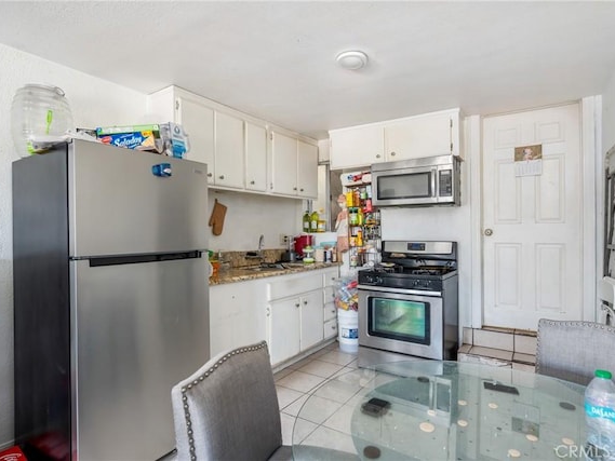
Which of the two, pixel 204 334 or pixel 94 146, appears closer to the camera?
pixel 94 146

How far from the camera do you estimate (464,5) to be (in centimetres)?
162

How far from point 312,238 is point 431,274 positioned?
1526 millimetres

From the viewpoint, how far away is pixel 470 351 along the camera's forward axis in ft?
9.97

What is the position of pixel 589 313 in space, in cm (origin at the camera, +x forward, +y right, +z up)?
(281, 226, -67)

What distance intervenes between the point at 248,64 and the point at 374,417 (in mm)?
2020

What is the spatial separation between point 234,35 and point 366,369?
6.19 feet

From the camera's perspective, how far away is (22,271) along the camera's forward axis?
1849 millimetres

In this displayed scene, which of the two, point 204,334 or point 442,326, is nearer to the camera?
point 204,334

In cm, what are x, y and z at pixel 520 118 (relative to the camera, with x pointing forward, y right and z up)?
(307, 186, 98)

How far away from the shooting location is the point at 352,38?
6.16ft

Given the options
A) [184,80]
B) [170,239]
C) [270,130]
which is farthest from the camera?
[270,130]

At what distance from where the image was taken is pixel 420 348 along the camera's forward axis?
289cm

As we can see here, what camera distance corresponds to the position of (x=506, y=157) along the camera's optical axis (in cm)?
314

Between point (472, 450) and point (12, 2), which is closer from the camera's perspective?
point (472, 450)

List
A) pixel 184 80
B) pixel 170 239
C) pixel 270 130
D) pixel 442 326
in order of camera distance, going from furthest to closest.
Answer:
pixel 270 130
pixel 442 326
pixel 184 80
pixel 170 239

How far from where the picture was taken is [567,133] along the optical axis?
114 inches

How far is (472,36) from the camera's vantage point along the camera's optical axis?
1.87m

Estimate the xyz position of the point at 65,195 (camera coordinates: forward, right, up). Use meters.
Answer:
(1.58, -1.09, 0.16)

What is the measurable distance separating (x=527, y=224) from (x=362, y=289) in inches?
60.9

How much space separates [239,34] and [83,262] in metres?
1.36

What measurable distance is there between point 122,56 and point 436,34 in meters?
1.77

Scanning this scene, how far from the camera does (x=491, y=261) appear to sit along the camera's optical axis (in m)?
3.21
